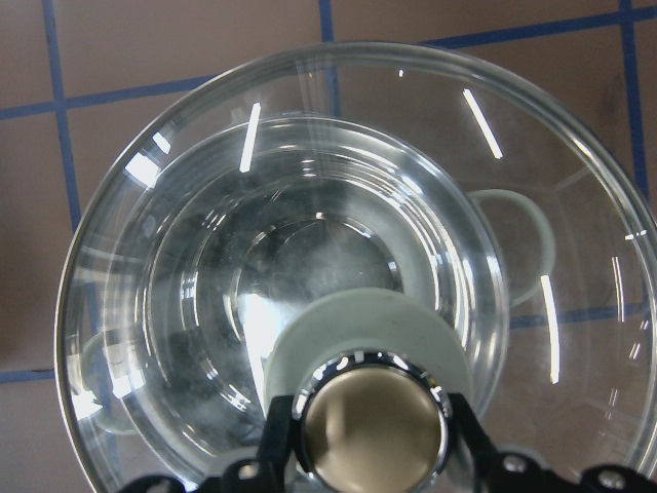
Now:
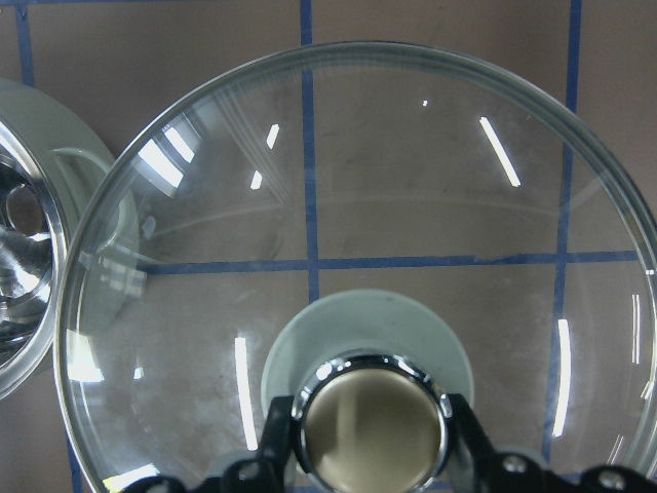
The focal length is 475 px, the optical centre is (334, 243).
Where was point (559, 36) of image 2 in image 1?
out of view
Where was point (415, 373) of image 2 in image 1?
moved
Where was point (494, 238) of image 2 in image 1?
out of view
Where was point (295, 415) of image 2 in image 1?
moved
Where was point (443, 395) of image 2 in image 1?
moved
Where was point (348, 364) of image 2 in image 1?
moved
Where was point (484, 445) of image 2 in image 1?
on the gripper
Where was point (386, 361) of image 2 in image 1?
moved
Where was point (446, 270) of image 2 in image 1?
out of view
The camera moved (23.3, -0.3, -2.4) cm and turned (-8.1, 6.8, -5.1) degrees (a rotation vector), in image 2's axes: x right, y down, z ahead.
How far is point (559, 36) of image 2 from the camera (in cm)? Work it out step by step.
Same point in image 1: out of view, so can't triangulate
Depth ≈ 41.4 cm
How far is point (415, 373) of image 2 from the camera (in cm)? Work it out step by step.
Same point in image 1: it moved, so can't triangulate
Depth ≈ 13.8 cm
